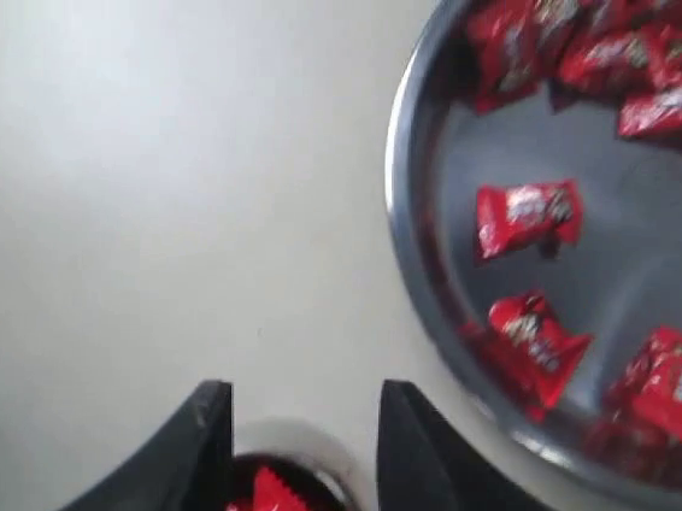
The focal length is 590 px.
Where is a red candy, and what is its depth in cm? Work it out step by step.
Pixel: (523, 216)
Opposite edges: (527, 185), (531, 244)
Apparent size = √((531 − 527)² + (244 − 185)²) = 59 px
Physical size ≈ 2.4 cm
Distance from the camera = focal length × physical size / apparent size = 590 × 2.4 / 59 = 24.0 cm
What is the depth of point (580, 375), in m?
0.24
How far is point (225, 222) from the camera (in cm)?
26.1
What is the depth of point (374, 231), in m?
0.26
